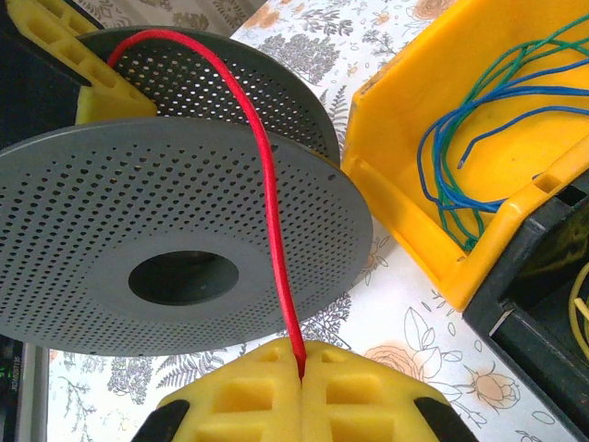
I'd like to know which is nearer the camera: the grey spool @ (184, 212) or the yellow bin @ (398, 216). the grey spool
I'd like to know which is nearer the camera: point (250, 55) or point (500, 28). point (250, 55)
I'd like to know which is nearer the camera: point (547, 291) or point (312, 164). point (312, 164)
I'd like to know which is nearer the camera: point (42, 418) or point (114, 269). point (114, 269)
